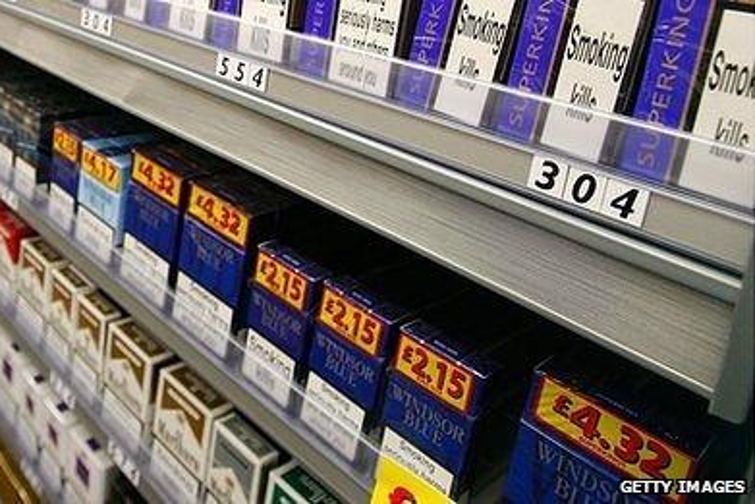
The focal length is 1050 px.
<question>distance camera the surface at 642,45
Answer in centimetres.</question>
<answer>32.4 centimetres.</answer>
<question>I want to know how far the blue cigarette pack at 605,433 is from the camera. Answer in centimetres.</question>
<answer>34.4 centimetres.</answer>
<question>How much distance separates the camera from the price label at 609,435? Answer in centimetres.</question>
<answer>34.3 centimetres.</answer>
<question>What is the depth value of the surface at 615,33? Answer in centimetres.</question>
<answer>32.8 centimetres.</answer>
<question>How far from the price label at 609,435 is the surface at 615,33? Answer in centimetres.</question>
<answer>12.9 centimetres.</answer>
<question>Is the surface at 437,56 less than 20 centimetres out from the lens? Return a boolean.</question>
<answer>False</answer>
